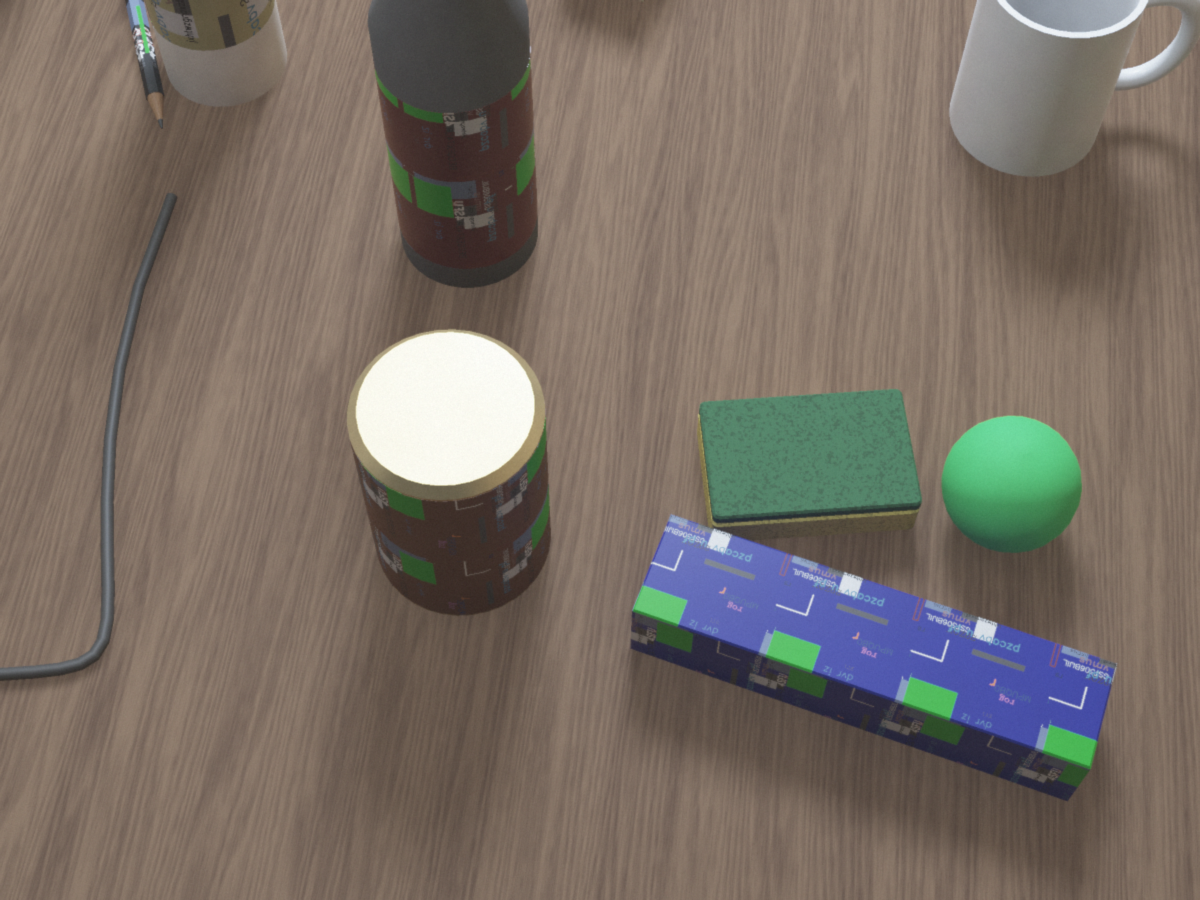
The range from the camera to the sponge at pixel [808, 465] is 750 millimeters.
The depth at the can at pixel [453, 469] is 651 millimeters.
The box at pixel [873, 657] and the mug at pixel [1052, 77] sit about 284 millimeters from each other.
Measured in 3D, the distance from the sponge at pixel [808, 465] to the can at pixel [453, 469] is 172 millimeters.
Relative to the camera, the box at pixel [873, 657] sits at a depth of 692 millimeters.
The depth at the spot at pixel [817, 467] is 750 millimeters.
Between the spot at pixel [443, 97] and the spot at pixel [379, 133], the greater distance from the camera belongs to the spot at pixel [379, 133].
